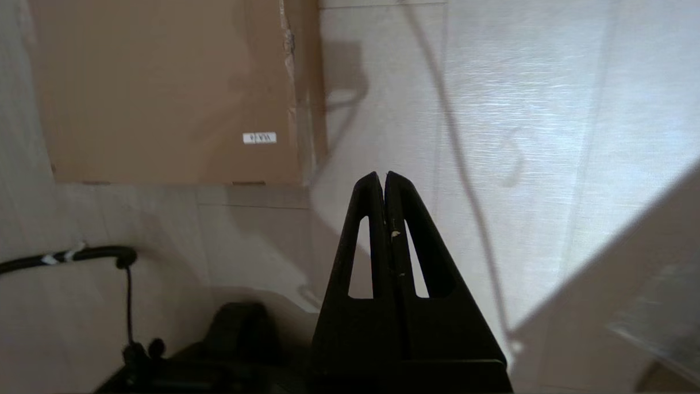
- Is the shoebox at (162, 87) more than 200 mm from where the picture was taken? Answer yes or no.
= Yes.
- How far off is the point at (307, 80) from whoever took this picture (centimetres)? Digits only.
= 43.3
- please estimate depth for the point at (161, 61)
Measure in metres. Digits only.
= 0.401
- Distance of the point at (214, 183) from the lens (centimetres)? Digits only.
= 44.3
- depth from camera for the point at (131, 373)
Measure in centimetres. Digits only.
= 53.1
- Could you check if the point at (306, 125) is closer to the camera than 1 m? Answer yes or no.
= Yes.
